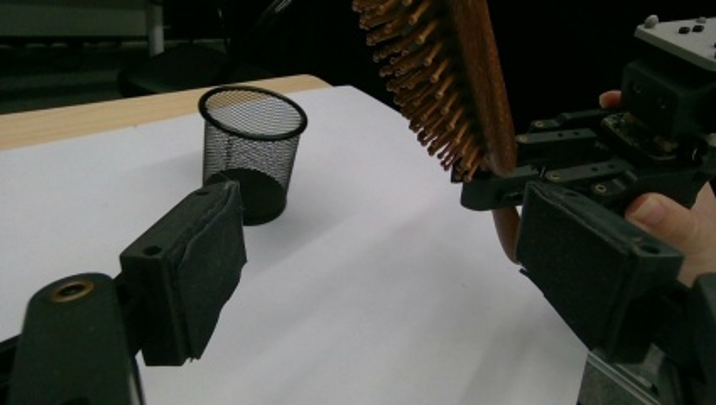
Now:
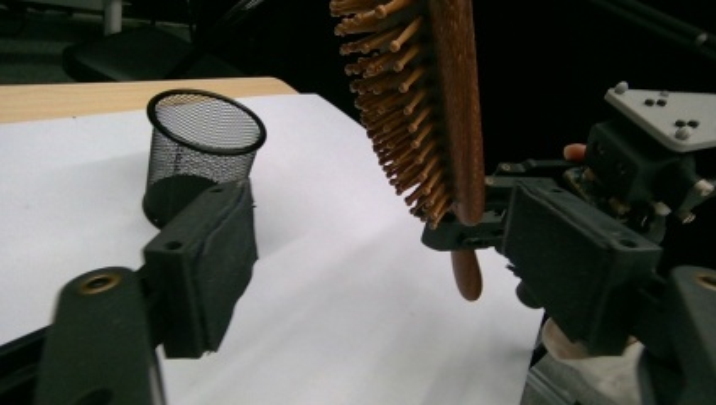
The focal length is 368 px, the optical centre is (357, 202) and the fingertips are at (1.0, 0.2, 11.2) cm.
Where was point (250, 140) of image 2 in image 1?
[293, 126]
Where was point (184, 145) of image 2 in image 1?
[234, 135]
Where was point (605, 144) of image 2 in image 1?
[641, 82]
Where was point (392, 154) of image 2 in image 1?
[420, 113]
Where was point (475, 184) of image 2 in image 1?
[503, 129]
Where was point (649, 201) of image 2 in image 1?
[697, 134]
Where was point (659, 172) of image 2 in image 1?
[703, 100]
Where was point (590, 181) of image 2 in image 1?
[630, 124]
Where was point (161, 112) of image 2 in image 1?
[210, 108]
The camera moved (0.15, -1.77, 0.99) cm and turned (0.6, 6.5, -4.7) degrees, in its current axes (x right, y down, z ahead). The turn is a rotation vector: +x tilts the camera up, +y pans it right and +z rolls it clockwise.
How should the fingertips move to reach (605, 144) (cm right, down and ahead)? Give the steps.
In image 1: (641, 82)
Lens distortion: small
With the camera's turn undone = (641, 82) rotated by (-0.6, -6.5, 4.7) degrees = (587, 115)
Parallax in y = 115 - 144 = -29 px
Pixels from centre = 115 - 202 = -87 px
Depth = (focal length · move down - pixels from centre · move ahead) / parallax = (368 · (-1.77) - (-87) · 0.99) / (-29) = (-651.36 - (-86.13)) / (-29) = -565.23 / (-29) = 19.5 cm
Right of the camera ≈ 13.3 cm
Down from the camera ≈ -3.1 cm
Offset = (right, down, depth) - fingertips = (13.3, -3.1, 19.5) - (1.0, 0.2, 11.2) = (12.3, -3.3, 8.3) cm
Would the fingertips close on that exact spot? no
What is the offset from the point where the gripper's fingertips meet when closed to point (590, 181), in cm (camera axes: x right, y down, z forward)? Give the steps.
In image 1: (630, 124)
Lens distortion: small
With the camera's turn undone = (630, 124) rotated by (-0.6, -6.5, 4.7) degrees = (574, 153)
Parallax in y = 153 - 181 = -28 px
Pixels from centre = 153 - 202 = -49 px
Depth = (focal length · move down - pixels from centre · move ahead) / parallax = (368 · (-1.77) - (-49) · 0.99) / (-28) = (-651.36 - (-48.51)) / (-28) = -602.85 / (-28) = 21.5 cm
Right of the camera = (x - centre x) · depth / focal length = (590 - 357) · 21.5 / 368 = 13.6 cm
Down from the camera = (y - centre y) · depth / focal length = (181 - 202) · 21.5 / 368 = -1.2 cm
Offset = (right, down, depth) - fingertips = (13.6, -1.2, 21.5) - (1.0, 0.2, 11.2) = (12.6, -1.4, 10.3) cm
Would the fingertips close on that exact spot? no
